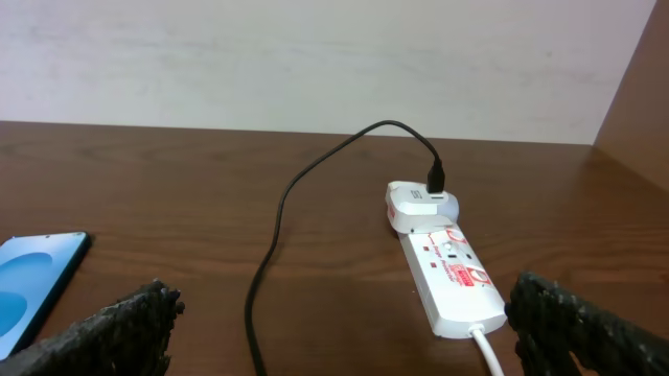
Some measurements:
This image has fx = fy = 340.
Does the phone appear on the left or right relative to the tool tip? Answer in a sentence. It's left for the phone.
Would moving the gripper 40 centimetres in its pointing direction leave it still before the phone? No.
